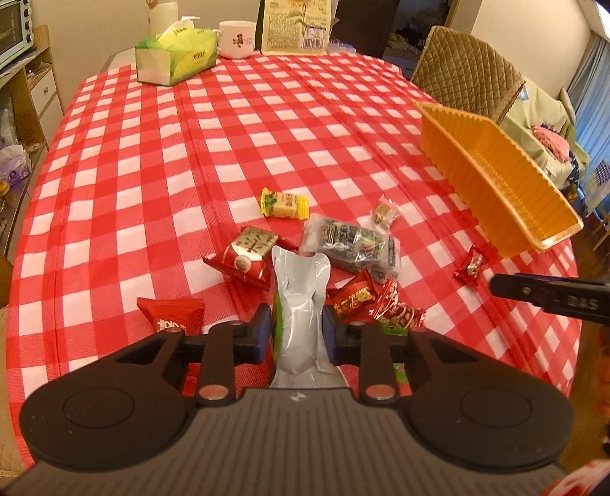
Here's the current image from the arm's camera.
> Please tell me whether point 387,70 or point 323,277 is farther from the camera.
That would be point 387,70.
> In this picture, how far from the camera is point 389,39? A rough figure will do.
Close to 106 inches.
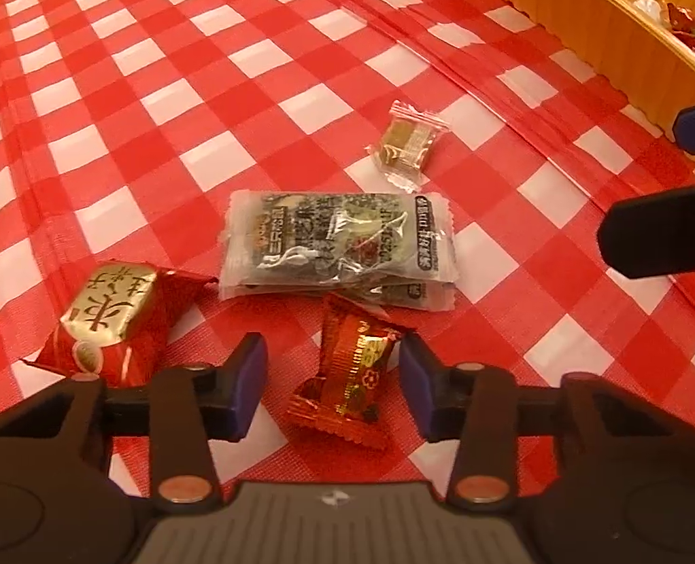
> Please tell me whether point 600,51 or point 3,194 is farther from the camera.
That would be point 600,51.
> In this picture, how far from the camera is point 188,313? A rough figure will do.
Close to 7 inches.
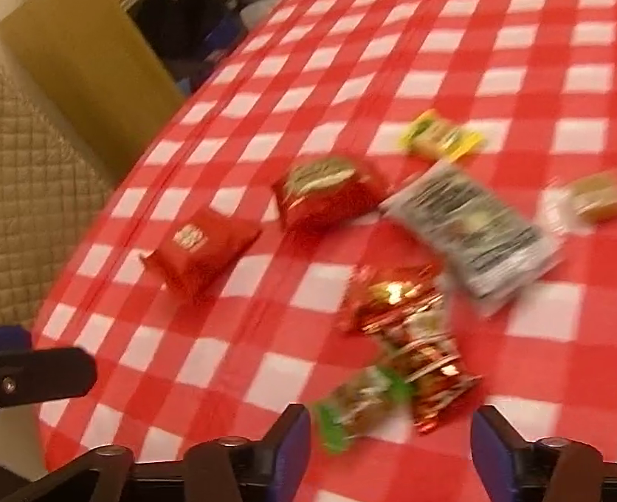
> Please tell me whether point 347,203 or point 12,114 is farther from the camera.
That would be point 12,114.
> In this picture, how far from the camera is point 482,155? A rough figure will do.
Close to 11 inches.
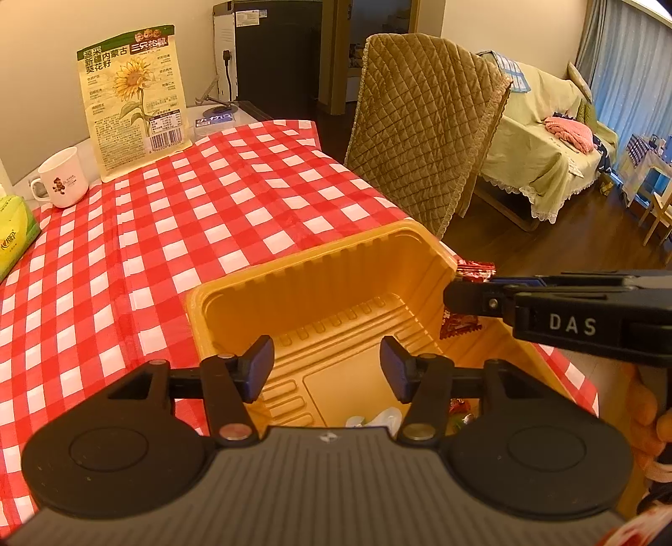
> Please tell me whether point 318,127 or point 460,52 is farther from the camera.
That would be point 318,127.
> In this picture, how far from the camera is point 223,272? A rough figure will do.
Close to 13 inches.
